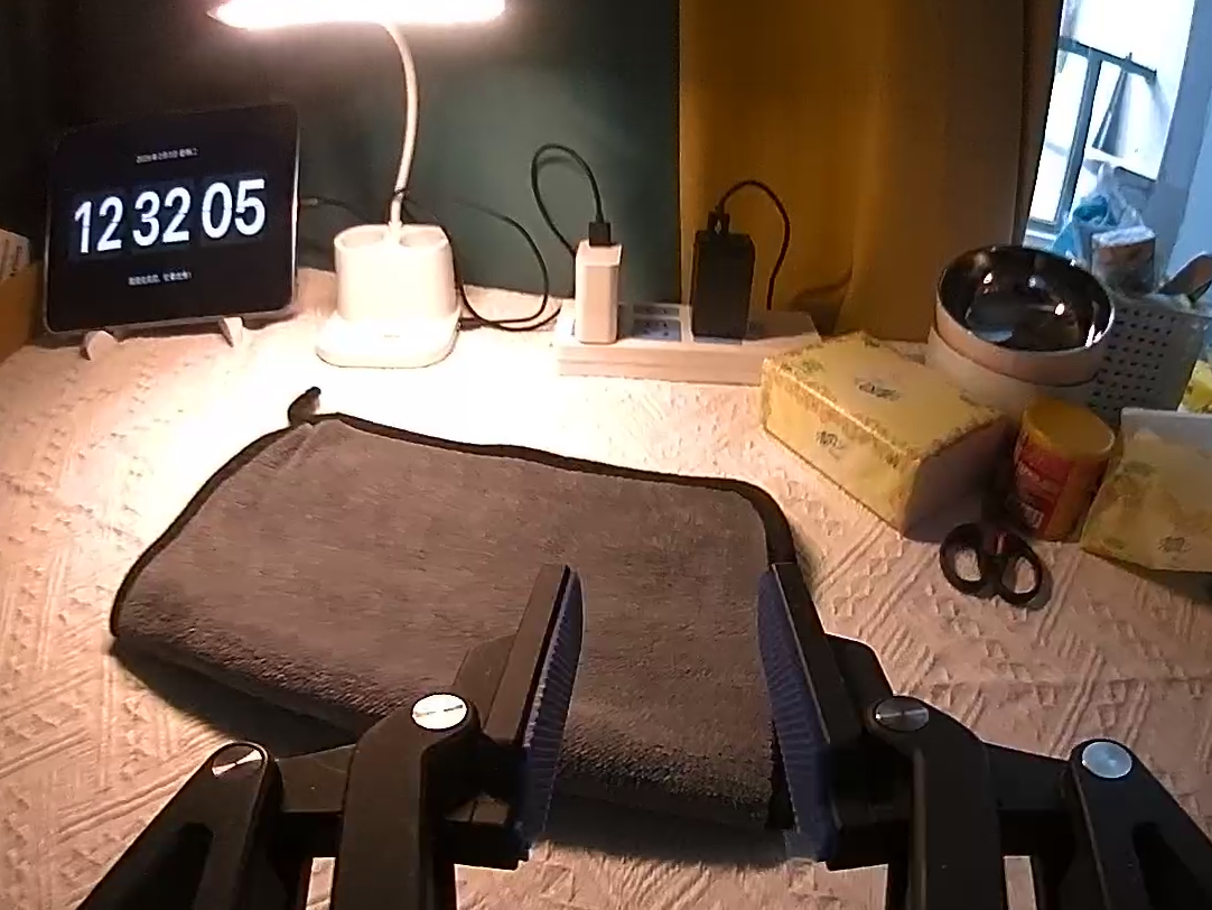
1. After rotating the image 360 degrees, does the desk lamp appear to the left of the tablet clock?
no
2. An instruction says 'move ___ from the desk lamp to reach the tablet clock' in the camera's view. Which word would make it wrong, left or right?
right
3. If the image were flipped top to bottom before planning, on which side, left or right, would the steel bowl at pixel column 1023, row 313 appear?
right
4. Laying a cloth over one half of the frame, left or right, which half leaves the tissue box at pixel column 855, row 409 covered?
right
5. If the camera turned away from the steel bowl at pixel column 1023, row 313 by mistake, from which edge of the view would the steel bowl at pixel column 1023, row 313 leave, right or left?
right
